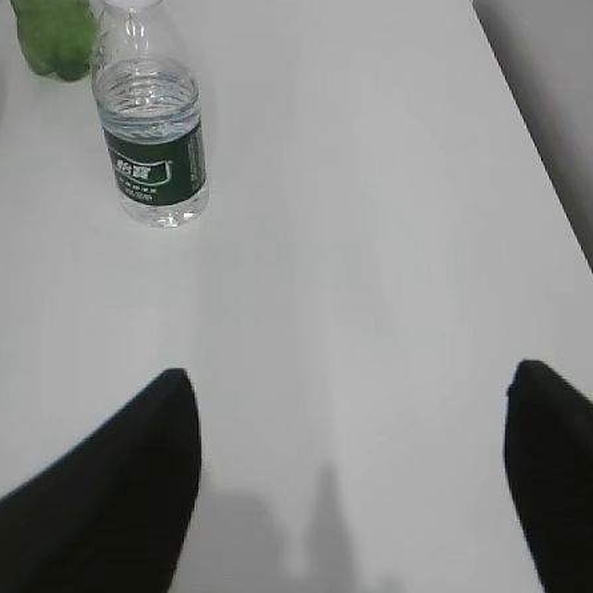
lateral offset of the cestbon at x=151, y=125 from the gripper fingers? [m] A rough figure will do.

left: 0.12 m

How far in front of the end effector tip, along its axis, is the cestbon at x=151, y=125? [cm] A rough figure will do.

~30 cm

